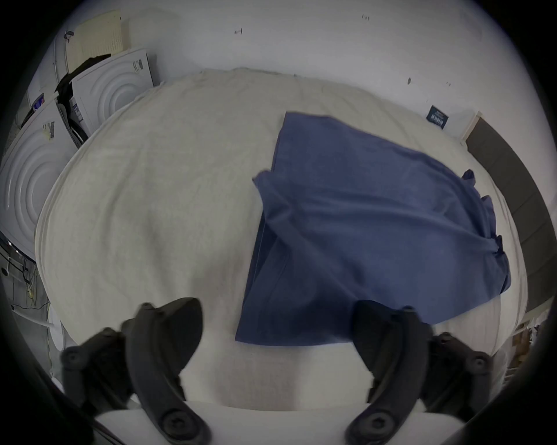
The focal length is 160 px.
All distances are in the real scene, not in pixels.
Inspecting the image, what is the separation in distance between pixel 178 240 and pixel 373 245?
19.6 cm

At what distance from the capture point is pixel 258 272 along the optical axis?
0.444 ft

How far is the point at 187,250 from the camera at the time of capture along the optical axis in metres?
0.14

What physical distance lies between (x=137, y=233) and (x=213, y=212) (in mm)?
95

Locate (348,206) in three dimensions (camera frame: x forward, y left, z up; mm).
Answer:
(175, -78, 19)

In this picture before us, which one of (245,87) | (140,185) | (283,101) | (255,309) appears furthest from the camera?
(245,87)

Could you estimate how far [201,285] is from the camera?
0.12 meters

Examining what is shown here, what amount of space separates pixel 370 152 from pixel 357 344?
0.27m

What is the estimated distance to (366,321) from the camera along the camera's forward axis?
7.7 cm

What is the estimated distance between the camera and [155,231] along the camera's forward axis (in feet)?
0.47

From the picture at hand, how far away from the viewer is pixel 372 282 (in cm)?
13.4

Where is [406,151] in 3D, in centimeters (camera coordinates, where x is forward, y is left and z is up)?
(26.0, -26.8, 15.2)

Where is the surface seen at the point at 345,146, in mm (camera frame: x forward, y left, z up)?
(235, -107, 124)

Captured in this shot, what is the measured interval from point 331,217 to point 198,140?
8.98 inches

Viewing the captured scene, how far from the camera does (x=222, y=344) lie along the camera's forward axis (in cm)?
10.3

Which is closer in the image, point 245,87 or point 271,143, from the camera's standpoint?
point 271,143

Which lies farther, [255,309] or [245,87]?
[245,87]

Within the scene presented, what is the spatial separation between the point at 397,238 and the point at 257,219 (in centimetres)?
16.1

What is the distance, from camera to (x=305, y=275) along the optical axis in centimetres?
13.3

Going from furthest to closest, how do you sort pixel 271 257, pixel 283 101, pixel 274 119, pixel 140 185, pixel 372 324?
1. pixel 283 101
2. pixel 274 119
3. pixel 140 185
4. pixel 271 257
5. pixel 372 324

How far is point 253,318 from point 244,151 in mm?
200

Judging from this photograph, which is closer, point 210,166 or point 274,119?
point 210,166

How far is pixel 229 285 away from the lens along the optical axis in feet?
0.42
